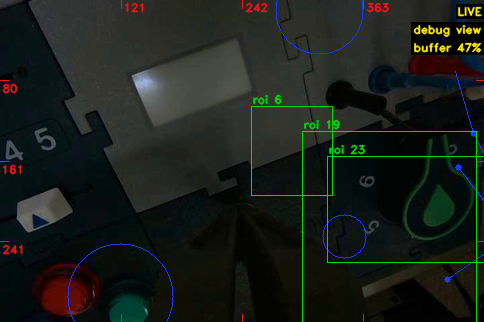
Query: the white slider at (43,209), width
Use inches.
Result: 0.6 inches
